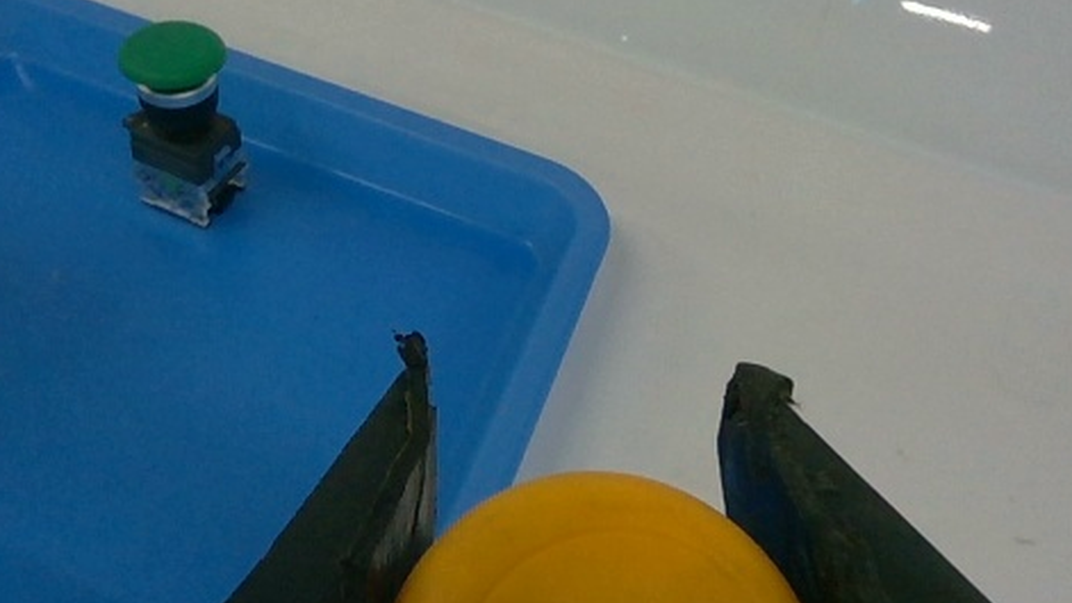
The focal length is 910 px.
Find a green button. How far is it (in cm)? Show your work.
Pixel: (171, 58)
Opposite edges: (119, 56), (226, 56)
Size in the image = 226 − 119 = 107 px
Real size ≈ 3.7 cm
Depth = focal length × real size / size in the image = 910 × 3.7 / 107 = 31.5 cm
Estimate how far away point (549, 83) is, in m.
0.479
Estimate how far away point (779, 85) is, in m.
0.494
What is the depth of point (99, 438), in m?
0.298
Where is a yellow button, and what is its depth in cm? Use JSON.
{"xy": [597, 595], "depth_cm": 6.9}
